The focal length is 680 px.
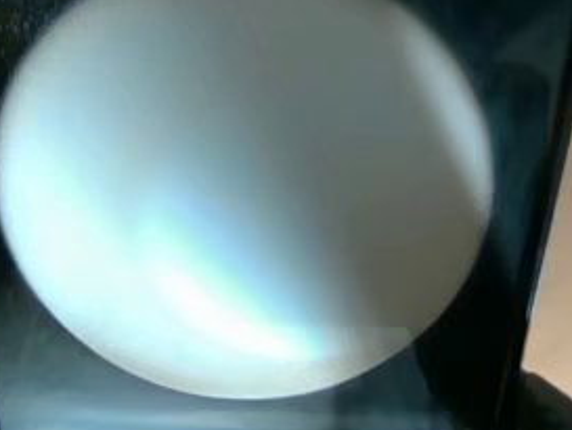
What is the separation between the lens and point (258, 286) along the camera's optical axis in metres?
0.081

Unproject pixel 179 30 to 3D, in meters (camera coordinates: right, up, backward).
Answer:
(-0.011, 0.019, -0.068)

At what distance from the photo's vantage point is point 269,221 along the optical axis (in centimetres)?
7.7

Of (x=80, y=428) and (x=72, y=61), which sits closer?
(x=72, y=61)

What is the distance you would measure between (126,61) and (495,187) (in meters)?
0.043

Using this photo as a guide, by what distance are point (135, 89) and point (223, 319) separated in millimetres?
30

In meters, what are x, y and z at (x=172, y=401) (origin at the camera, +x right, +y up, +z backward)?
(-0.015, -0.024, -0.090)

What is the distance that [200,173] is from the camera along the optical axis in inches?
2.93

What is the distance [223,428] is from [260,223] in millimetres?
32

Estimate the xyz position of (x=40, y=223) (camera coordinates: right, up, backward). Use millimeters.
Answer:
(-28, -1, -77)

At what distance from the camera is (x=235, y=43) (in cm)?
6.9

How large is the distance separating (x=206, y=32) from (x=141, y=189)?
19 millimetres

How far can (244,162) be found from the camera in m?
0.074

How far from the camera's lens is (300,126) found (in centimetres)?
7.3

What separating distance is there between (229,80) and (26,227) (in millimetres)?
30

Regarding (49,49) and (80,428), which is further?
(80,428)

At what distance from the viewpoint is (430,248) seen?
80 millimetres

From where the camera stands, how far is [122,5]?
0.218 feet

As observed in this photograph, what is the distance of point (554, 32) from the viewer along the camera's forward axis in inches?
2.75
